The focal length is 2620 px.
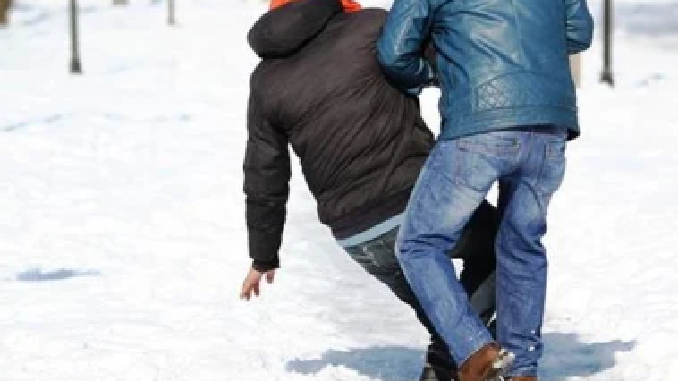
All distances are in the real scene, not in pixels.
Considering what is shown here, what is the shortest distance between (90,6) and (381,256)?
47513mm

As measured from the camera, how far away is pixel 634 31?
40946 mm

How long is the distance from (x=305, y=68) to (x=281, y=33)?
14cm

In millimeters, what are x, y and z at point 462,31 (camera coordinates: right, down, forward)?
(395, -509, 8358)

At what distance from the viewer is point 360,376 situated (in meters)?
9.55

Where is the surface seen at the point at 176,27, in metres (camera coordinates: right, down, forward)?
(-2.74, -2.74, 44.00)

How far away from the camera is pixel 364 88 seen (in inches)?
336

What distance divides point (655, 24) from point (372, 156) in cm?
3513

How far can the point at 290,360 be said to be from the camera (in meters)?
9.85

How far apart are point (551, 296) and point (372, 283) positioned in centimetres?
91

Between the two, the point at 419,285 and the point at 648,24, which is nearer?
the point at 419,285

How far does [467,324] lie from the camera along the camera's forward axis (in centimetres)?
855

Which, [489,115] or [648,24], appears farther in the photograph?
[648,24]

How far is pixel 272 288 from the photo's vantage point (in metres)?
12.1

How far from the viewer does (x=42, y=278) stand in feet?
41.0

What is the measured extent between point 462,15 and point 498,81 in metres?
0.24

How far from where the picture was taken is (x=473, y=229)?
8.86 meters

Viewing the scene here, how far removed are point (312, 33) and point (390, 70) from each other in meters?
0.33

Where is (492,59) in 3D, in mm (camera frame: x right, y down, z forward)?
(489, -415, 8320)

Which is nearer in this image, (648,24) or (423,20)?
(423,20)

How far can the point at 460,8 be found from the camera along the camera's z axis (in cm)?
836
